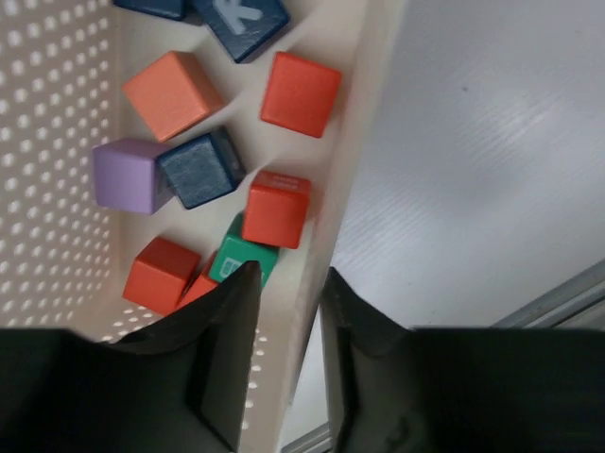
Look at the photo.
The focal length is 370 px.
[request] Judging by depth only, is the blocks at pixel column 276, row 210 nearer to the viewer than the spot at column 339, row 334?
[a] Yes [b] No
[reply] [b] No
